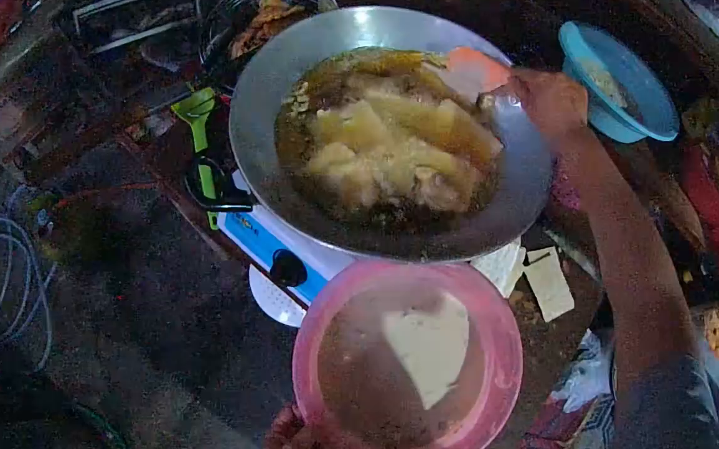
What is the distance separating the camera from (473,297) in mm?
442

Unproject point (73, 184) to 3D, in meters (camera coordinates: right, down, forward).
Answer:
(-1.136, -0.207, 1.226)

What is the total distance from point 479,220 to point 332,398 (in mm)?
270

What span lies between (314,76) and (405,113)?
0.445ft

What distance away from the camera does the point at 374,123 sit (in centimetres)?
47.5

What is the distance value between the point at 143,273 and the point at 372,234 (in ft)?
3.38

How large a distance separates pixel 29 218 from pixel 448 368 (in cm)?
166.9

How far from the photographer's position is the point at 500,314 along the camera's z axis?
40.3 centimetres

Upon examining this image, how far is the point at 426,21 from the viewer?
49.8 centimetres

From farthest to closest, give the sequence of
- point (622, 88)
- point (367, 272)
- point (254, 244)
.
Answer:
point (622, 88) > point (254, 244) > point (367, 272)

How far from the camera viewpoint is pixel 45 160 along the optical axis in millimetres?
1222

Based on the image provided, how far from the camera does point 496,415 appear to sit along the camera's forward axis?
0.36m

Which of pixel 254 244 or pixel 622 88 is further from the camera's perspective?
pixel 622 88

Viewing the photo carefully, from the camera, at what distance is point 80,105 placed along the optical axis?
4.135 feet

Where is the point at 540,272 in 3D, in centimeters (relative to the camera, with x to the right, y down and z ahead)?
(30.6, 7.3, 59.2)

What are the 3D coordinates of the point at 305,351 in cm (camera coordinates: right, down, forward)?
(-5.4, 12.7, 36.9)

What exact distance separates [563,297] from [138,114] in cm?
151.0

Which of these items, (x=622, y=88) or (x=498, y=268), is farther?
(x=622, y=88)

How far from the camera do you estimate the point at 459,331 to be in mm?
432

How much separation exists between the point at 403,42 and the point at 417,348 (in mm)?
430

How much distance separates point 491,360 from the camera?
16.03 inches

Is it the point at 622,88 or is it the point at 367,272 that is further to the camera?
the point at 622,88

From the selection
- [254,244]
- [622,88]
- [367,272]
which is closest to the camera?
[367,272]
